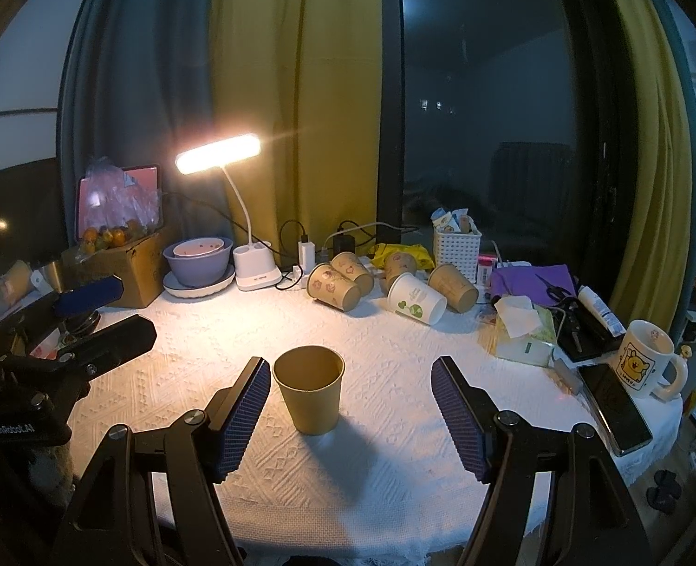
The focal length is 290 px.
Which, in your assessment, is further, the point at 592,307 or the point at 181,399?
the point at 592,307

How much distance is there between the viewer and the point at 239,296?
1.882 feet

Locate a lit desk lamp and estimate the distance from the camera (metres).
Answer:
(243, 213), 0.606 metres

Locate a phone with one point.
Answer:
(615, 408)

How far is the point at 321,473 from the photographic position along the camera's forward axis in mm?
232

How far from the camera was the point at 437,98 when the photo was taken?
0.60 meters

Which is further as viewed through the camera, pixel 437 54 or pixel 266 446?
pixel 437 54

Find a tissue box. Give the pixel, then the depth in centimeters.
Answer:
(524, 331), 33.5 centimeters

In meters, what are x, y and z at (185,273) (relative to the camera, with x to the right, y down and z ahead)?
(-0.346, -0.021, 0.539)

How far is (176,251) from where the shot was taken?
56.3cm

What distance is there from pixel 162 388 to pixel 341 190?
526 millimetres

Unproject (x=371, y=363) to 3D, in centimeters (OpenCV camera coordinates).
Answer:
(3.2, 11.2, 39.0)

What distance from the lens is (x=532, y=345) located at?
13.26 inches

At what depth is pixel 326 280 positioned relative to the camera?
0.52 m

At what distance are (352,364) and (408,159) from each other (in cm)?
52.2

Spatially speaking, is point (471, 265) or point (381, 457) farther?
point (471, 265)

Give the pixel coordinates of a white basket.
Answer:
(457, 247)

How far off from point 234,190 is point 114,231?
289mm

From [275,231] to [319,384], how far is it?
0.43 meters

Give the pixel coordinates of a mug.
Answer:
(647, 359)

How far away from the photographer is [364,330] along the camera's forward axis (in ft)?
1.53

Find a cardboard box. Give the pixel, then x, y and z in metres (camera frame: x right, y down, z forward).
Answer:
(123, 268), at (-0.454, -0.029, 0.447)

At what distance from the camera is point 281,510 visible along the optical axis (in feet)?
0.63
